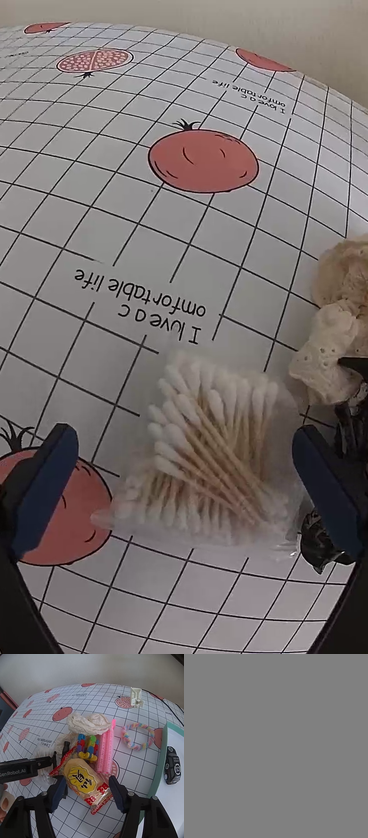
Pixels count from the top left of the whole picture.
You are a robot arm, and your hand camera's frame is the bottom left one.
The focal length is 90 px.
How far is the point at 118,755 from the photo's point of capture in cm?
15.7

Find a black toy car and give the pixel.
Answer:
[172, 767]

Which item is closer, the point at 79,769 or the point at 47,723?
the point at 79,769

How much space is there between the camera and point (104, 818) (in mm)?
108

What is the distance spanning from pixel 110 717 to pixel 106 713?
0.054 ft

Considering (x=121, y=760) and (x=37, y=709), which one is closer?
(x=121, y=760)

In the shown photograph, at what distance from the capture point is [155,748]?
145 mm

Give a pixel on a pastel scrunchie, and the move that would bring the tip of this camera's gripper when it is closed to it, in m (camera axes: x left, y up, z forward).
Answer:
(138, 735), offset (-0.106, 0.071, 0.040)

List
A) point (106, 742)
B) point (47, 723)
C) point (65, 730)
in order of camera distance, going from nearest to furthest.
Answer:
point (106, 742) < point (65, 730) < point (47, 723)

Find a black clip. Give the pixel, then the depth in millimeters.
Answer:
(65, 746), 138 millimeters

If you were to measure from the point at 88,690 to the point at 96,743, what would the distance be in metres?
0.265

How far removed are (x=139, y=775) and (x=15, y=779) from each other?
0.189 meters

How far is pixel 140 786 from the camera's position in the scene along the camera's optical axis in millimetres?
122

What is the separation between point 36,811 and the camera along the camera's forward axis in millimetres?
43

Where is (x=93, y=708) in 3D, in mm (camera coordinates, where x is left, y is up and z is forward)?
(-6, 106, 231)

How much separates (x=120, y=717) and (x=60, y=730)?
158 mm

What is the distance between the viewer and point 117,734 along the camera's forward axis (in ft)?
0.581

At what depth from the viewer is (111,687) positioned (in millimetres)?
276

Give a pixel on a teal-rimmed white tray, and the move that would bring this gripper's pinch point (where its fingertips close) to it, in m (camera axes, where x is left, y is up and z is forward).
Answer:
(159, 761), offset (-0.134, 0.023, -0.002)

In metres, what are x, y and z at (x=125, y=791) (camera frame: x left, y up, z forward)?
(-0.035, -0.045, 0.076)

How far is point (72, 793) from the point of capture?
140 mm

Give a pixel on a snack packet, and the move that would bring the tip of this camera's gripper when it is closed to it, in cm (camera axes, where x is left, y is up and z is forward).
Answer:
(83, 778), offset (0.4, 0.6, -1.9)
